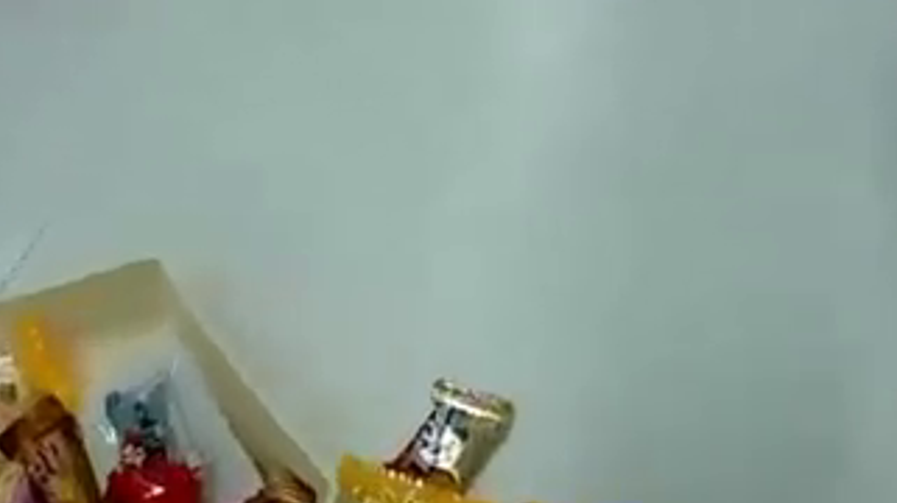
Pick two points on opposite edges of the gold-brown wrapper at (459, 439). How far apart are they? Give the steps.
Real size ≈ 2.4 cm
Edges: (425, 419), (490, 457)
Apparent size = √((490 - 425)² + (457 - 419)²) = 75 px
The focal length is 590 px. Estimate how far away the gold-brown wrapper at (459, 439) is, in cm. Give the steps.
Depth = focal length × real size / apparent size = 590 × 2.4 / 75 = 18.9 cm
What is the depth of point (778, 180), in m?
0.228
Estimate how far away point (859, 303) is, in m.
0.186
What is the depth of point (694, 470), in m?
0.164
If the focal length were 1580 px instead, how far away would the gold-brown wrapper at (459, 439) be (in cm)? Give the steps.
Depth = focal length × real size / apparent size = 1580 × 2.4 / 75 = 50.6 cm
